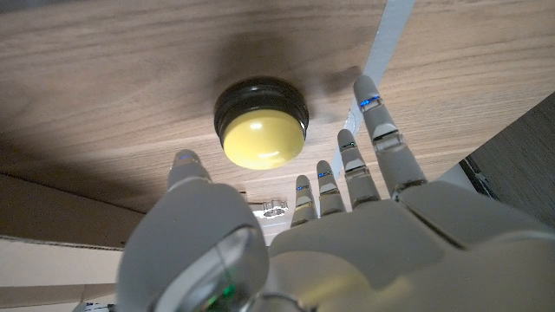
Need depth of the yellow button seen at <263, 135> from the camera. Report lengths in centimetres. Close to 15.6 cm.
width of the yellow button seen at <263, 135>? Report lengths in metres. Somewhere near 0.068 m.
